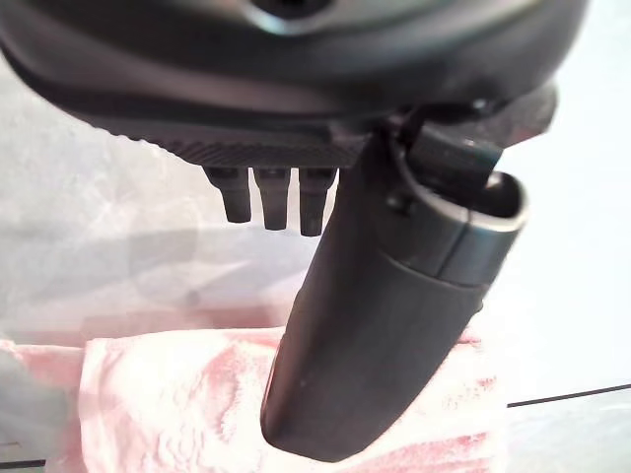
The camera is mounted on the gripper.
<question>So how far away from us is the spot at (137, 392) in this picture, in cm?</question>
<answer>19.4</answer>
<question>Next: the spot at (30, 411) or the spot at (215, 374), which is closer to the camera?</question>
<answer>spot at (215, 374)</answer>
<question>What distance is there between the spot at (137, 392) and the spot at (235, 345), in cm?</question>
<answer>6.6</answer>
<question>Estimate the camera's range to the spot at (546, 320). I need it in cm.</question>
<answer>24.6</answer>
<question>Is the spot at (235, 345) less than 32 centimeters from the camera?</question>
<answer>Yes</answer>
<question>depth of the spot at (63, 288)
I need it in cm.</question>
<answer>24.4</answer>
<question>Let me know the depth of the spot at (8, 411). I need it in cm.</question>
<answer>31.2</answer>
